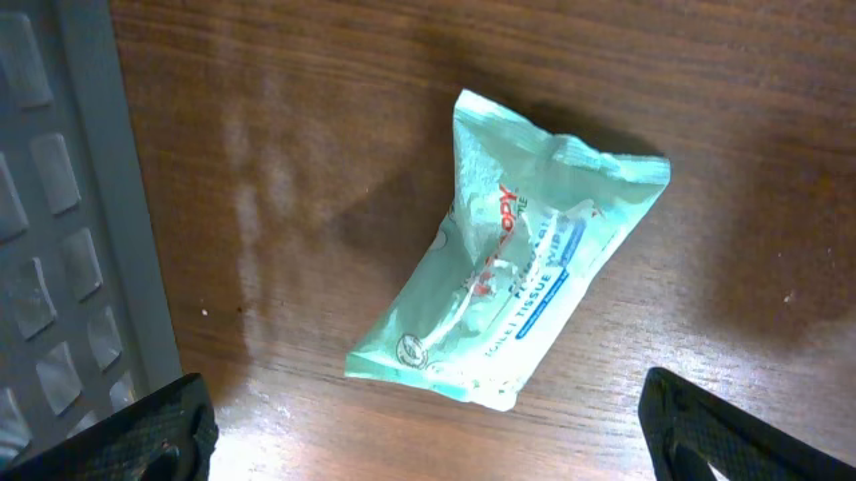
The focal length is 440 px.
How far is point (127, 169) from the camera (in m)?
0.19
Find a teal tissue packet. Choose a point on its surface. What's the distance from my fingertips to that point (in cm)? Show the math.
Where the fingertips would meet: at (424, 394), depth ≈ 9.5 cm
Teal tissue packet: at (554, 198), depth ≈ 14.5 cm
Ahead = object depth - fingertip depth = 14.5 - 9.5 = 5.0 cm
Right of the fingertips ≈ 4.3 cm
Down from the fingertips ≈ -4.8 cm
Distance = √(ahead² + right² + down²) = √(5.0² + 4.3² + (-4.8)²) = 8.2 cm
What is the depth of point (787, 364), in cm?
19.2
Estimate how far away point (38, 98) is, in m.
0.14
